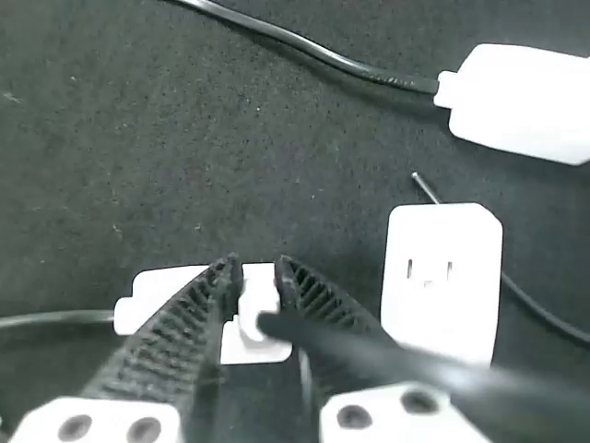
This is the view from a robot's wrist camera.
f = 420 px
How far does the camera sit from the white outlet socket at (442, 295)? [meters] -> 0.119
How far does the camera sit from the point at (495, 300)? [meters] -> 0.117
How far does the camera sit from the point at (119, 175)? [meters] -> 0.157
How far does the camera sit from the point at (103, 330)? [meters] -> 0.147
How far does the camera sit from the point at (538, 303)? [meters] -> 0.138
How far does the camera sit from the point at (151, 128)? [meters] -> 0.160
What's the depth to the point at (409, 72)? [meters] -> 0.156
